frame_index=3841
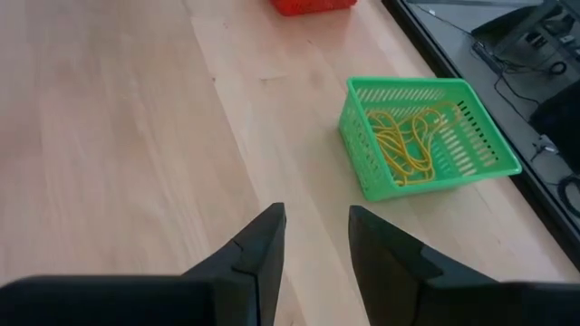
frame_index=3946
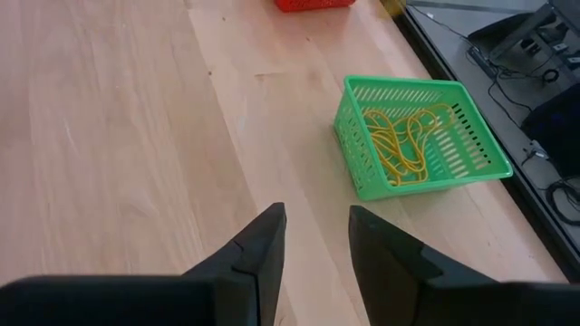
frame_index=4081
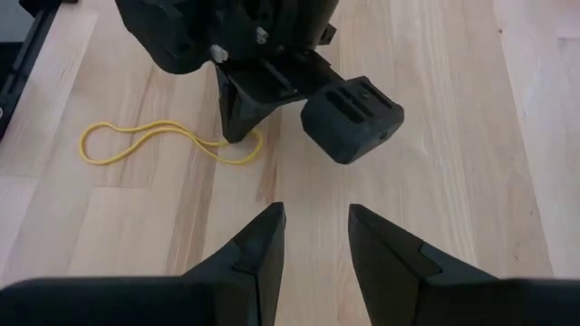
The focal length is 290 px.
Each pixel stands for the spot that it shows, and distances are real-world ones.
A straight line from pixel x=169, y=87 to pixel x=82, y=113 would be 0.075 metres long.
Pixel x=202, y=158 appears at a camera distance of 0.228 metres.
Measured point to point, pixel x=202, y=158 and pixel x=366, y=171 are 0.126 metres apart.
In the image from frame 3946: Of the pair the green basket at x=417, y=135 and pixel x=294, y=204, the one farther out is the green basket at x=417, y=135.
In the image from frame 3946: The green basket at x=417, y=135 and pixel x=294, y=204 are 0.177 metres apart.
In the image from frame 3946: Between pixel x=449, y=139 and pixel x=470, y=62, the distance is 2.460 metres.
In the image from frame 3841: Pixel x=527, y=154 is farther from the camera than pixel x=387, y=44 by 1.477 metres.
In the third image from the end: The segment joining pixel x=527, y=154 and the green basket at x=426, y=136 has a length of 2.073 metres.
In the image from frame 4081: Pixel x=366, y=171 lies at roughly 0.220 metres from the camera.
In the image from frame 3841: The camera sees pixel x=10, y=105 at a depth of 0.223 metres.
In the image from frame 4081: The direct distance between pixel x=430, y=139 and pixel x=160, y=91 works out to 0.225 metres.
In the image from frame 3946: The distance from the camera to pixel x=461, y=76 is 2.173 metres.
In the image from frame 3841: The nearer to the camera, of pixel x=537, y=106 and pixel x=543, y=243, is pixel x=543, y=243.
